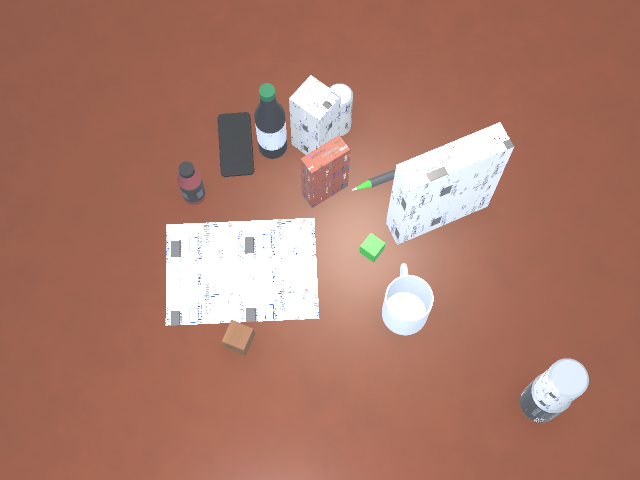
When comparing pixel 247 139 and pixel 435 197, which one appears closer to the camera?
pixel 435 197

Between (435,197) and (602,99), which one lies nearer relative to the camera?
(435,197)

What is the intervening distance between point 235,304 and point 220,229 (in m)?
0.160

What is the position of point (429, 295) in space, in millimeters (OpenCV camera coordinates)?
(204, 103, 1734)

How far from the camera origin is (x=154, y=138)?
193.6cm

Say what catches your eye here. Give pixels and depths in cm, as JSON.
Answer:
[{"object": "box", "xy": [447, 182], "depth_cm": 164.4}, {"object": "can", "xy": [561, 384], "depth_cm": 152.3}]

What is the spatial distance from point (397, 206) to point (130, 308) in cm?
55.5

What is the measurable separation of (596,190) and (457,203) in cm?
32.4

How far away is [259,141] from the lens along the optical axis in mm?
1871

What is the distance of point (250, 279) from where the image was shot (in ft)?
6.000

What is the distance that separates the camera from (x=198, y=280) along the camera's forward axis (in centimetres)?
182.8

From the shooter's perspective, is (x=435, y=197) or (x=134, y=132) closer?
(x=435, y=197)

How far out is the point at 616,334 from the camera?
179.1 centimetres

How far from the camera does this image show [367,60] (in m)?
2.001

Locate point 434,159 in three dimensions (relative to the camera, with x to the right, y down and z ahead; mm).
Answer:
(199, -140, 1615)

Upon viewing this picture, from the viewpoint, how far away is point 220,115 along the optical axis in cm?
194.5

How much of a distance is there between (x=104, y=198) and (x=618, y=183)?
104.9cm

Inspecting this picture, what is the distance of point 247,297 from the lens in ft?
5.958
